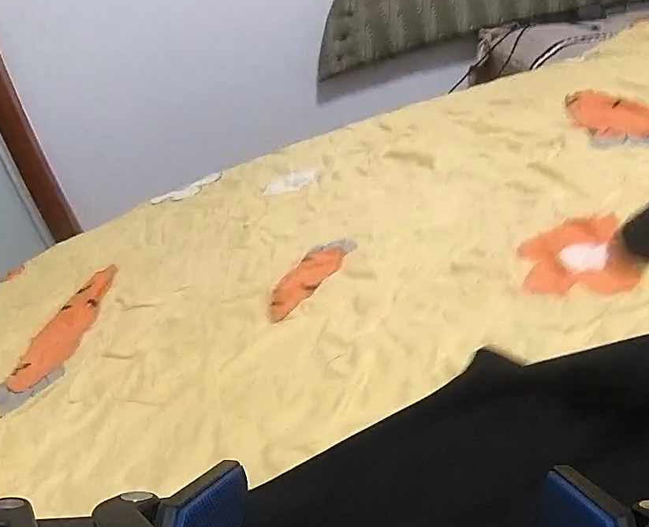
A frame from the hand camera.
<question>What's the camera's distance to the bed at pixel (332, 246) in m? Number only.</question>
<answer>0.46</answer>
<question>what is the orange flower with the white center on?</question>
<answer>on the yellow sheet</answer>
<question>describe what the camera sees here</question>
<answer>A tilted view of a bed with a wrinkled yellow sheet printed with orange shapes, black fabric in front, a pale wall behind, and blue-padded gripper fingers at the bottom edge.</answer>
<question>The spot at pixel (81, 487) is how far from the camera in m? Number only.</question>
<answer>0.30</answer>
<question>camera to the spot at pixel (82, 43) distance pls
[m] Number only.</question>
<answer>1.27</answer>
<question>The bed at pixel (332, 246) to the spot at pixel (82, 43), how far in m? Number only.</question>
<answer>1.14</answer>
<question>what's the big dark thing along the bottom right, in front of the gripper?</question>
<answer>It's a piece of black cloth, possibly a garment.</answer>
